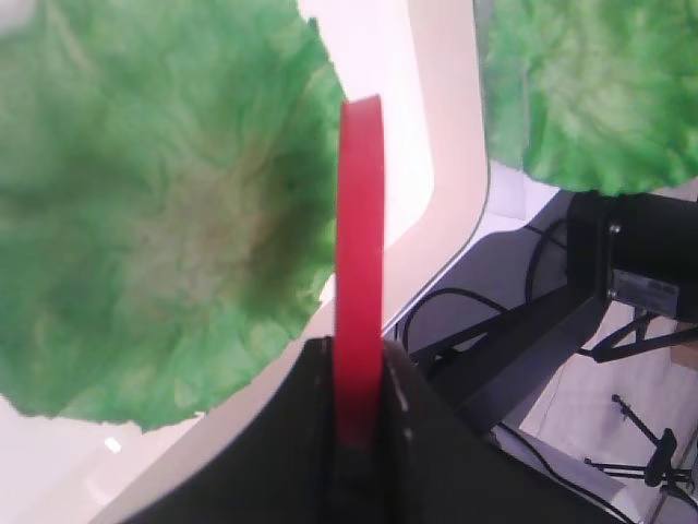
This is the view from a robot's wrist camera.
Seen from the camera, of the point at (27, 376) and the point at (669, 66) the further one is the point at (669, 66).
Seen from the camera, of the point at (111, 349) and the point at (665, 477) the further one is the point at (665, 477).
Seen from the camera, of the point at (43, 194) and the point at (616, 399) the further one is the point at (616, 399).
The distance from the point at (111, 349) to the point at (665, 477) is 476 cm.
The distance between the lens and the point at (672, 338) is 43 cm.
